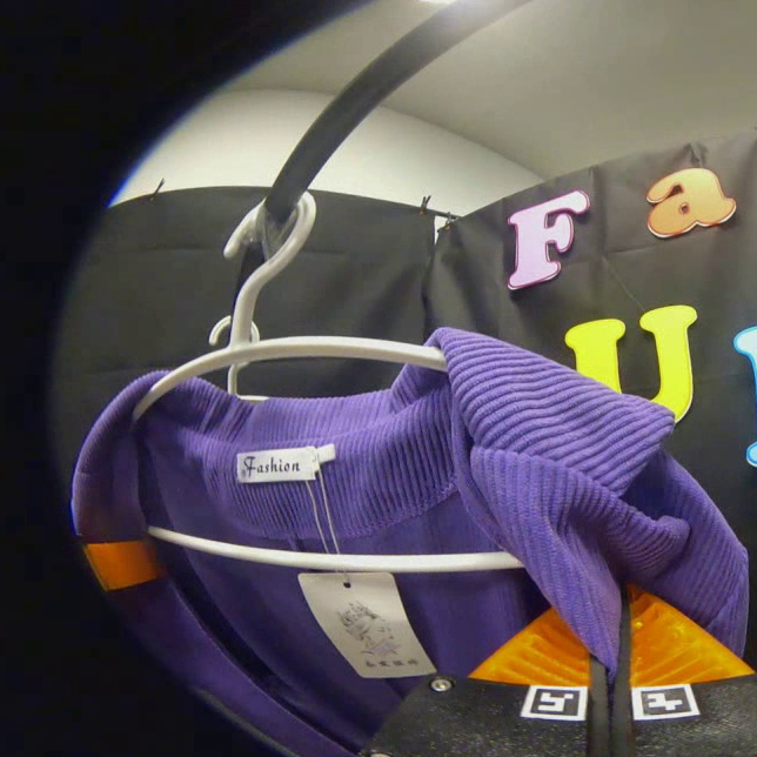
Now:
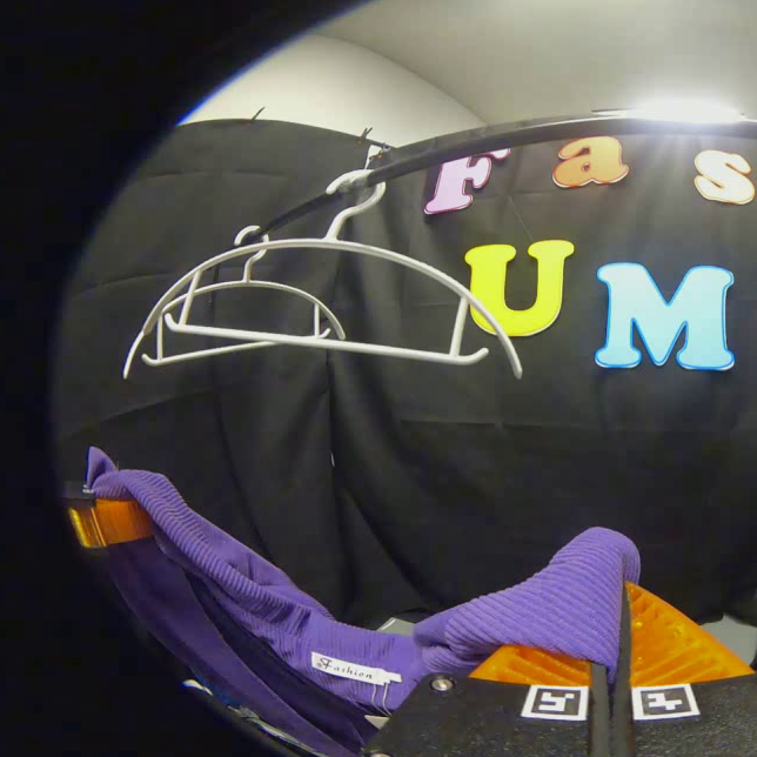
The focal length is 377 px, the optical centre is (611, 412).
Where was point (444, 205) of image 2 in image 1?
[529, 277]
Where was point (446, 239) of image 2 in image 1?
[539, 319]
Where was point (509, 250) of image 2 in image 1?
[617, 326]
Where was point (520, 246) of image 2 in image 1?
[628, 319]
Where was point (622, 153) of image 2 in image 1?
[721, 185]
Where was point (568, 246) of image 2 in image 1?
[688, 311]
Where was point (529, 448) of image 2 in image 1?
hidden
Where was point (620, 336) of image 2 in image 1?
out of view
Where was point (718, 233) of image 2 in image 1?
out of view
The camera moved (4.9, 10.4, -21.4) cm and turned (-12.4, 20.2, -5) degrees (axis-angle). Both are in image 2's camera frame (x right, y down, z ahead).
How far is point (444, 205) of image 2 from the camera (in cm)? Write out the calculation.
Same point in image 1: (529, 277)
Lens distortion: too large to triangulate
Estimated depth ≈ 97.3 cm
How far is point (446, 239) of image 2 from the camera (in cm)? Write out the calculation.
Same point in image 1: (539, 319)
Lens distortion: too large to triangulate
Estimated depth ≈ 99.2 cm
